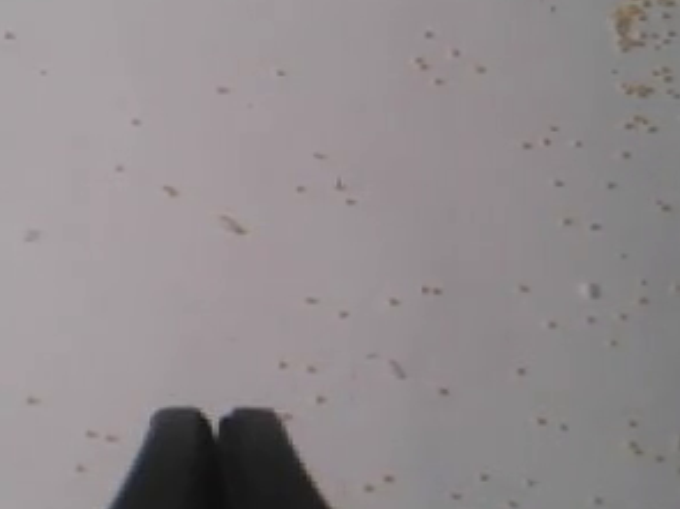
Tell me how far it is between pixel x=33, y=494 and pixel x=107, y=385. In mm, please. Just the number.
31
Along the viewing direction, how far away is pixel x=107, y=385? In mm, please. Just the number.
278
Distance of pixel x=353, y=454 from the lens? In mm, please. Just the number.
287
camera to pixel x=625, y=295 distance pls
In mm, please. Just the number.
305
